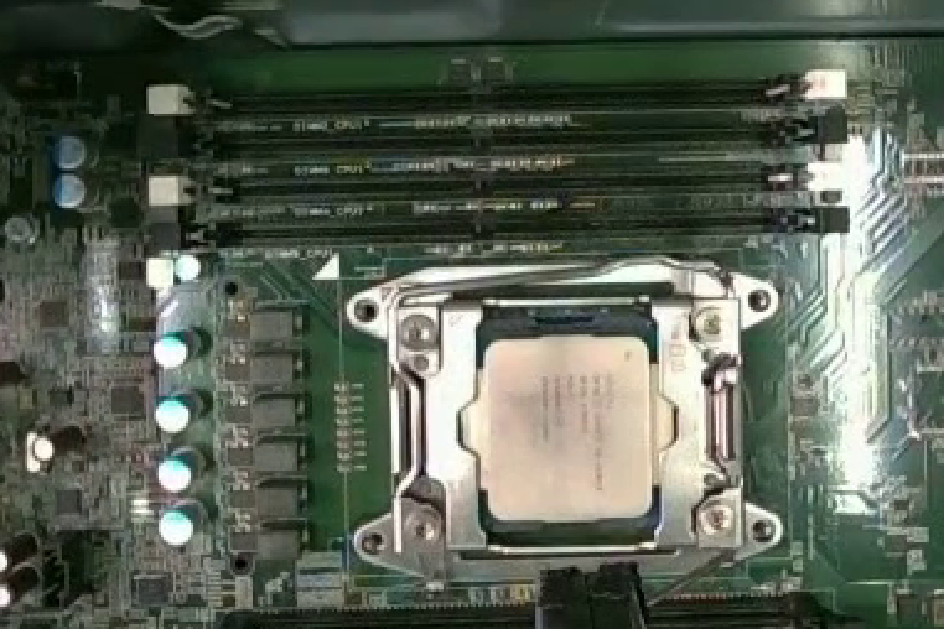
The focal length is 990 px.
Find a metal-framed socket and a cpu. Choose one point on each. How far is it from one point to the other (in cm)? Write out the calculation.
Metal-framed socket: at (410, 471), depth: about 23.3 cm
Cpu: at (571, 417), depth: about 23.0 cm
Offset in the image plane: about 4.0 cm
Depth offset = 23.3 - 23.0 = 0.3 cm
Straight-line distance = sqrt(offset in the image plane^2 + depth offset^2) = sqrt(4.0^2 + 0.3^2) = 4.0 cm
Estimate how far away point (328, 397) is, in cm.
23.7
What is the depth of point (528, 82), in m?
0.236
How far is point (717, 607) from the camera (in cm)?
23.6
